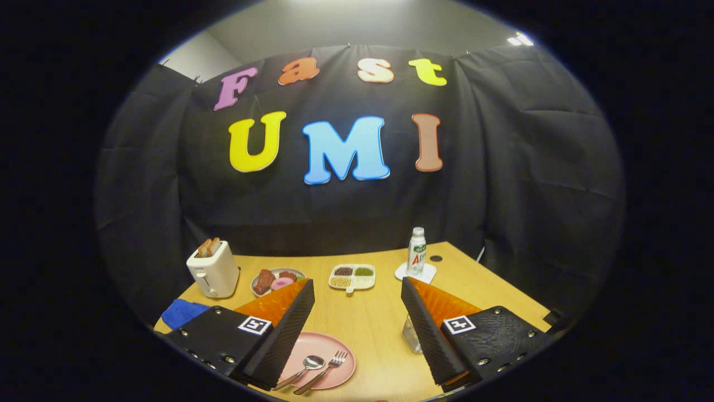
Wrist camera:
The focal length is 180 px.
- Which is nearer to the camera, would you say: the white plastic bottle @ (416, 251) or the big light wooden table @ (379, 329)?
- The big light wooden table sits closer.
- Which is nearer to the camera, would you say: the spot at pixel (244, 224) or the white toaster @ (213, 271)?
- The white toaster @ (213, 271) sits closer.
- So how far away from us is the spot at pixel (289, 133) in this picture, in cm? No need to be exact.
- About 65 centimetres from the camera.
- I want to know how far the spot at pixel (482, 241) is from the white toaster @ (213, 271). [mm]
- Close to 1220 millimetres.
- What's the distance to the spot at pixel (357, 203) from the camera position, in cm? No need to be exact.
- About 74 centimetres from the camera.
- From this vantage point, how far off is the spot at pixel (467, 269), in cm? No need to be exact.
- That's 53 centimetres.
